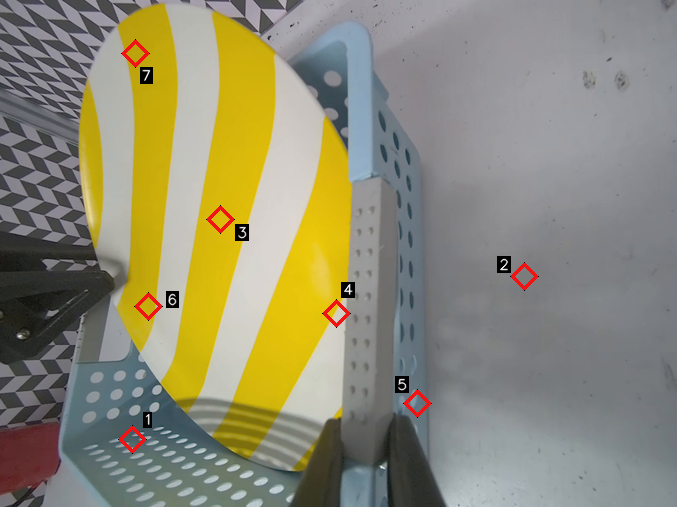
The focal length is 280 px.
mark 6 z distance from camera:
20.2cm
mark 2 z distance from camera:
13.9cm
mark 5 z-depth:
13.9cm
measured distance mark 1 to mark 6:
11.6cm
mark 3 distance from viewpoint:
14.3cm
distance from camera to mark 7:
14.6cm
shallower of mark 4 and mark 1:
mark 4
